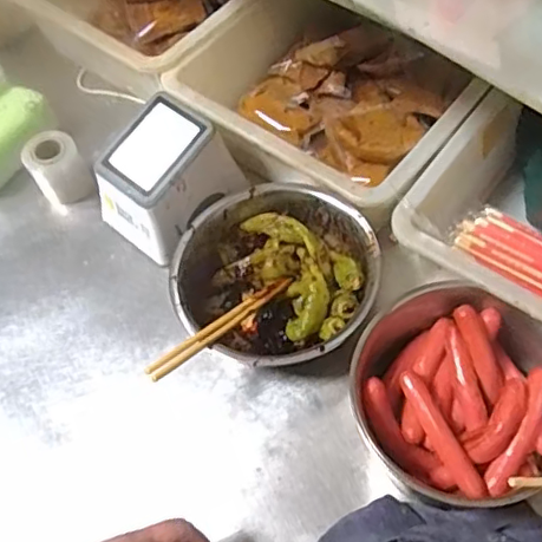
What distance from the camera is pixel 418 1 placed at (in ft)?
1.222

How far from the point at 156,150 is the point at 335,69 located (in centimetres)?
21.7

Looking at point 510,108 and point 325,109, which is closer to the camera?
point 510,108

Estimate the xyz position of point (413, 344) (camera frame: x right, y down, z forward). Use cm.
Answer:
(12.2, 6.2, 56.6)

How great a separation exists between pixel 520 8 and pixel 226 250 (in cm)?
41.3

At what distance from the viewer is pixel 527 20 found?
314 millimetres

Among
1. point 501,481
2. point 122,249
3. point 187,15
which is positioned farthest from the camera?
point 187,15

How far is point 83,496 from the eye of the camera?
59.4 centimetres

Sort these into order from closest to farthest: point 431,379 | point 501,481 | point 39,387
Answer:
point 501,481 → point 431,379 → point 39,387

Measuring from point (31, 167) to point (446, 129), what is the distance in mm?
414

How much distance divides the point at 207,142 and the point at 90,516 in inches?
13.48

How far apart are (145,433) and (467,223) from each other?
0.347 metres

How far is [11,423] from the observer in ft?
2.086

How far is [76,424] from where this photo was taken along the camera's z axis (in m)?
0.629

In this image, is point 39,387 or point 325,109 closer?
point 39,387

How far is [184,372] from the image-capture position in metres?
0.631

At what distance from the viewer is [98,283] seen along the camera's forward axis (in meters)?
0.698

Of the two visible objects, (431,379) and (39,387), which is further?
(39,387)

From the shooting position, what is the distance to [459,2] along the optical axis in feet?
1.125

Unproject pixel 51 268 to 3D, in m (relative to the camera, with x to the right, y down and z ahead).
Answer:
(-0.222, -0.004, 0.719)

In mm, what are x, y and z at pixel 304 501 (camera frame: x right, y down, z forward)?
(29, 189, 564)

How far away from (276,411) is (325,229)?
0.182 m

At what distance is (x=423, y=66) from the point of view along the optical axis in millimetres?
713
